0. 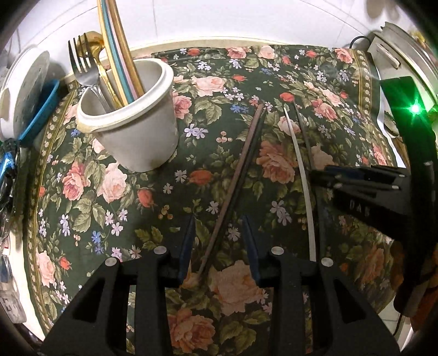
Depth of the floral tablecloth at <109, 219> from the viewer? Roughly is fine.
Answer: 151mm
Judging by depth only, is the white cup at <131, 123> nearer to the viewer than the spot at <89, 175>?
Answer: yes
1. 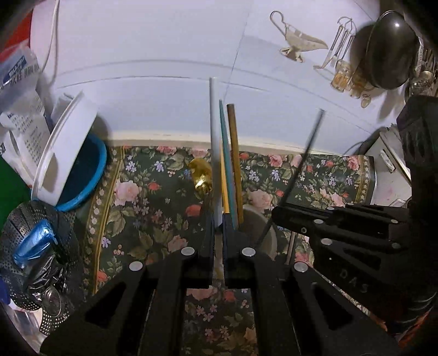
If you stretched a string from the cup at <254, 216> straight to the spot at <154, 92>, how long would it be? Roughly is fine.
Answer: 263mm
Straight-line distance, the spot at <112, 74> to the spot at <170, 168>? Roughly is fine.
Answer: 222mm
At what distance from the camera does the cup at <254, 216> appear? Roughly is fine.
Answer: 209mm
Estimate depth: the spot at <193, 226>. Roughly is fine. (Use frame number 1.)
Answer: 273mm
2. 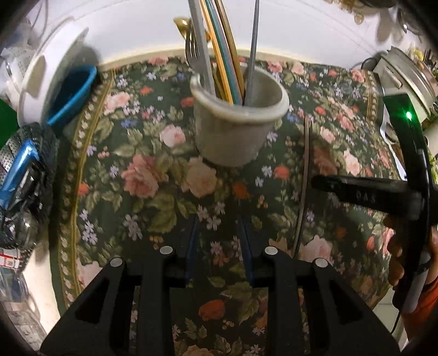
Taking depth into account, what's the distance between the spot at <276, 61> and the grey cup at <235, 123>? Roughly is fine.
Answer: 329mm
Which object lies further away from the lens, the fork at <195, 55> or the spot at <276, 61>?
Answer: the spot at <276, 61>
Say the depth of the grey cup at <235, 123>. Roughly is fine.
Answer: 126mm
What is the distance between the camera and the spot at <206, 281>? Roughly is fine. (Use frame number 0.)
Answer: 137mm
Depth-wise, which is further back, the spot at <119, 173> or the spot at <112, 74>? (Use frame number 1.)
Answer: the spot at <119, 173>
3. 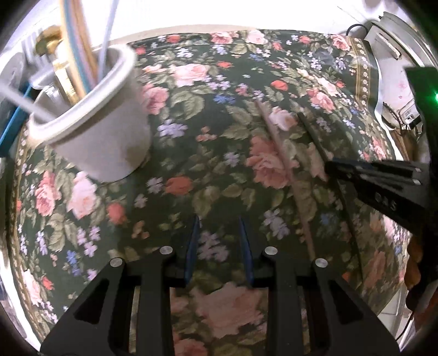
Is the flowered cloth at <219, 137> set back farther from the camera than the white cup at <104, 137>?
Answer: yes
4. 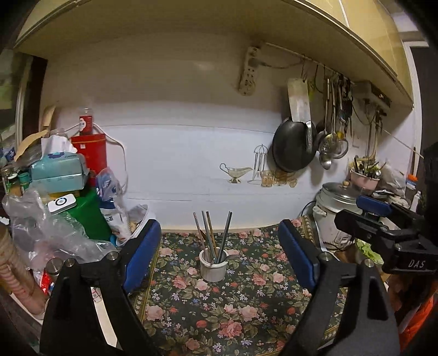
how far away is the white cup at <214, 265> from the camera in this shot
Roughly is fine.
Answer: 444mm
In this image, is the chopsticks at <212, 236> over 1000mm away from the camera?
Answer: no
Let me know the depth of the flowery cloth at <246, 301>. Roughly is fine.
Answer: 401mm
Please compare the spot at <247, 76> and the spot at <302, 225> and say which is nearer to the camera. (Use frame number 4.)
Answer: the spot at <247, 76>
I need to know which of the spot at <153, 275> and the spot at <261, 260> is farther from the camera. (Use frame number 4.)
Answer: the spot at <261, 260>
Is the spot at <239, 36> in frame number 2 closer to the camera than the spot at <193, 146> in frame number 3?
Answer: no
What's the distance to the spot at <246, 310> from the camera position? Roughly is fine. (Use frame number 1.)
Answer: 198mm
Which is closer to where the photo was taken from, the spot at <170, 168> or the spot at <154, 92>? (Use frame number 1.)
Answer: the spot at <154, 92>
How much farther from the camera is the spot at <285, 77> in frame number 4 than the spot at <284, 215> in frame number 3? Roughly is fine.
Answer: 434mm
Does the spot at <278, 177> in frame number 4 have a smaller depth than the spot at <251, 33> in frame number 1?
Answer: no
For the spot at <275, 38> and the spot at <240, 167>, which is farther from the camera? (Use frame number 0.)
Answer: the spot at <275, 38>
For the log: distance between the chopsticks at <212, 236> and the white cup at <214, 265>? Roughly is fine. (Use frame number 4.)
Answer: 101mm
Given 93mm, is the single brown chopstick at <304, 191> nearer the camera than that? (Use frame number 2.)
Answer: no
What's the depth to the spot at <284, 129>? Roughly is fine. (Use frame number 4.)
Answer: 571mm
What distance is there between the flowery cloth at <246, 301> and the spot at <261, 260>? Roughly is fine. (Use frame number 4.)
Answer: 209mm
